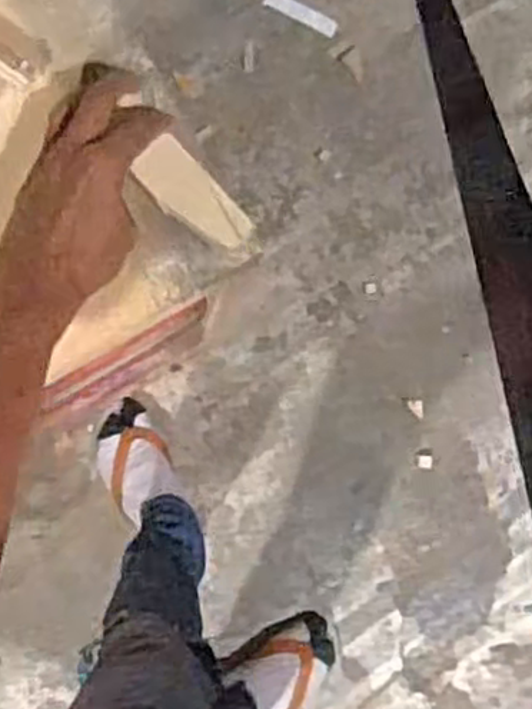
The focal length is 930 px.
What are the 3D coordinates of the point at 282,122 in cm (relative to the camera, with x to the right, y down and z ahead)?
(2.6, -36.3, 142.2)

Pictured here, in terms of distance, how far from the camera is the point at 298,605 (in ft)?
4.500

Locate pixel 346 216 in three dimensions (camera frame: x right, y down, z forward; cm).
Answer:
(12.4, -21.2, 141.0)

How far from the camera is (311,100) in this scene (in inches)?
55.73

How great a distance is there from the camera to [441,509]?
140.0 centimetres

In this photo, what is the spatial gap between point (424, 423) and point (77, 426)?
506mm

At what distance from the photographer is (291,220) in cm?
141.6

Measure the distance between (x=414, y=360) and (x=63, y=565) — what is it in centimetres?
58.7

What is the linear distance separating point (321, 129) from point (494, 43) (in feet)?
1.057

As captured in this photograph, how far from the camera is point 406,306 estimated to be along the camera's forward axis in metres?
1.399

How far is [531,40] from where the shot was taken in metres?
1.449

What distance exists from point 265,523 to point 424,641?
281 millimetres

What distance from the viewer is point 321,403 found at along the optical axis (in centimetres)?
139.6

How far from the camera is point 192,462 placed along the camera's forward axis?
1378 millimetres

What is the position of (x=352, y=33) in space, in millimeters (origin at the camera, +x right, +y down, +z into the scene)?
(135, -498, 1399)

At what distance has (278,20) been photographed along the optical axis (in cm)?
141.1

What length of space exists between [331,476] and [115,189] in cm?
92.0

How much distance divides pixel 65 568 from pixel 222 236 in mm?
886
